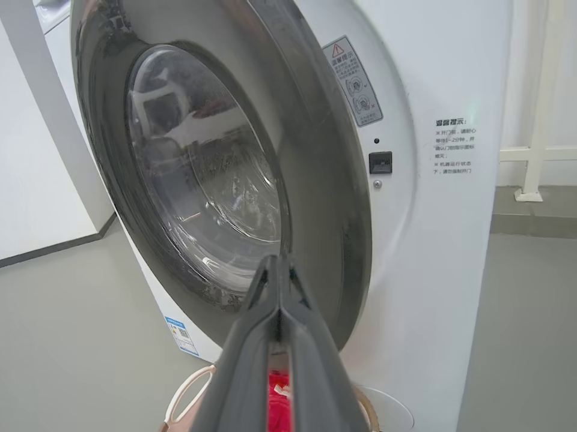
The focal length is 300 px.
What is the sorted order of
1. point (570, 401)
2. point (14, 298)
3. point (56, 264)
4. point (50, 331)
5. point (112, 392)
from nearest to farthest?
point (570, 401) < point (112, 392) < point (50, 331) < point (14, 298) < point (56, 264)

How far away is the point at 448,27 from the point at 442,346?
32.0cm

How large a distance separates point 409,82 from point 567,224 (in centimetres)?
99.8

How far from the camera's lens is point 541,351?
1.924ft

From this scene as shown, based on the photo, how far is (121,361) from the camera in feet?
2.395

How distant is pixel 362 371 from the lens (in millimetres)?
423

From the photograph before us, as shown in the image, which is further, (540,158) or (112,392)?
(540,158)

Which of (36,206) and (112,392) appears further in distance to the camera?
(36,206)

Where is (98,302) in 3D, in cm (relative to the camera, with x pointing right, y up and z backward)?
(-69.1, -31.4, -101.2)

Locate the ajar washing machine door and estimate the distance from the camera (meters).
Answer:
(314, 179), 0.207 meters

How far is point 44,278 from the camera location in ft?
4.156

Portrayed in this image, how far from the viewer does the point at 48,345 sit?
2.738 feet

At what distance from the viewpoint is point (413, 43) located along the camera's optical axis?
0.810ft

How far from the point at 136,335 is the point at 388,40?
3.014 feet

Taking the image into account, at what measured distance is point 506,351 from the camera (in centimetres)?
60.0

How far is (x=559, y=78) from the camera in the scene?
3.073 ft

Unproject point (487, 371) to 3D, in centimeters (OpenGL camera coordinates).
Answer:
(38.3, -29.9, -56.5)

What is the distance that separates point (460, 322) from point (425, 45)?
0.272 metres
